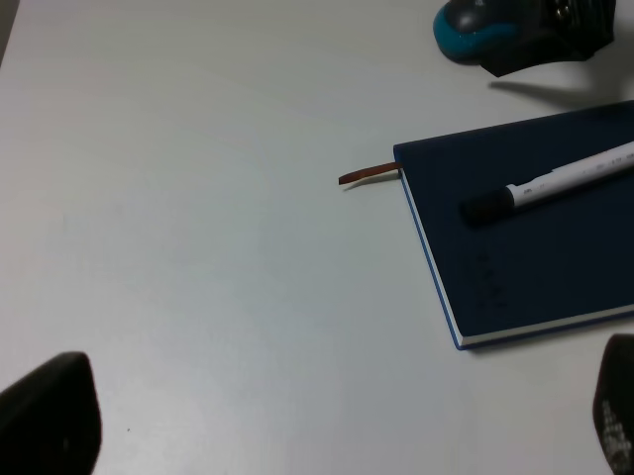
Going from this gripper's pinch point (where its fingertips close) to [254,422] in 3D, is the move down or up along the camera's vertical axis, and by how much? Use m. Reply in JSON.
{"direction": "down", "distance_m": 0.074}

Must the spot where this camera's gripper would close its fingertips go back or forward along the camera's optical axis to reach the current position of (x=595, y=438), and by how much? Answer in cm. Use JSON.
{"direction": "back", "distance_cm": 2.6}

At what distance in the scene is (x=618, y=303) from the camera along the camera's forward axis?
35.6 cm

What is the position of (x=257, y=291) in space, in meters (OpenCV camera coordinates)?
(-0.042, 0.033, 0.391)

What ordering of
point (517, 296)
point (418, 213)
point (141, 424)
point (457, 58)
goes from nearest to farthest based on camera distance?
point (141, 424) → point (517, 296) → point (418, 213) → point (457, 58)

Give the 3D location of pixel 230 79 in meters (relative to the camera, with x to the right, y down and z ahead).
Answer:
(-0.076, -0.133, 0.497)

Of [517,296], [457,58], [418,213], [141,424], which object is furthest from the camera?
[457,58]

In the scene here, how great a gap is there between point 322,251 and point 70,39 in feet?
1.035

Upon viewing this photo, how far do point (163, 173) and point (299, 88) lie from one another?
0.425 ft

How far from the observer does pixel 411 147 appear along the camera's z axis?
1.415 ft

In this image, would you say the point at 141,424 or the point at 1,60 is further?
the point at 1,60

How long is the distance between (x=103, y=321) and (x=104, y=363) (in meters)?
0.030

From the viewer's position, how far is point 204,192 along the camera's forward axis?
0.437m

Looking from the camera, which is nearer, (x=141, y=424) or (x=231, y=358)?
(x=141, y=424)

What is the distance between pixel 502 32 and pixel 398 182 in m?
0.150

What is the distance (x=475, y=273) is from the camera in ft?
1.217

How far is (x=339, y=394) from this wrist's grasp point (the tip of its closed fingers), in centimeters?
23.6

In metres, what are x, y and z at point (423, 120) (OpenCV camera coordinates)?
(0.078, -0.093, 0.463)

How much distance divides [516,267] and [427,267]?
0.055 m

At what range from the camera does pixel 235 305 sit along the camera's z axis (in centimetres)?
38.7

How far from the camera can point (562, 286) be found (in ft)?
1.192

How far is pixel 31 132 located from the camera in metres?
0.477

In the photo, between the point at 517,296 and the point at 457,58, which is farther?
the point at 457,58

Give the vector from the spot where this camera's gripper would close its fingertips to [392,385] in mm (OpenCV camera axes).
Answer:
(38, 55, 230)

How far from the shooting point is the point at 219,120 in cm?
47.4

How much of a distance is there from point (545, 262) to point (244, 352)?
0.193 metres

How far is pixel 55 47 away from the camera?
528 millimetres
